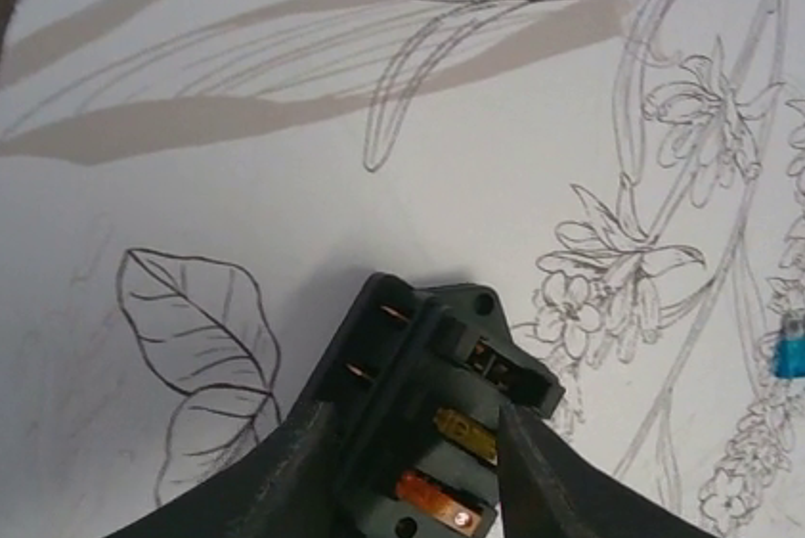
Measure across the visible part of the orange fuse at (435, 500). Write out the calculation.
Real span ≈ 2.0 cm
Opposite edges: (398, 479), (479, 526)
Span in the image = √((479 - 398)² + (526 - 479)²) = 94 px
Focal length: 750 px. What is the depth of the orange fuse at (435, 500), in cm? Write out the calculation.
Distance from the camera = focal length · real span / span in the image = 750 · 2.0 / 94 = 16.0 cm
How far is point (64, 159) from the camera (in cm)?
14.9
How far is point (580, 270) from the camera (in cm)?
20.1
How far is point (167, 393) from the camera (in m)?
0.161
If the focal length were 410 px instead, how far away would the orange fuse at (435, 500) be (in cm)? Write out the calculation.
Distance from the camera = focal length · real span / span in the image = 410 · 2.0 / 94 = 8.7 cm
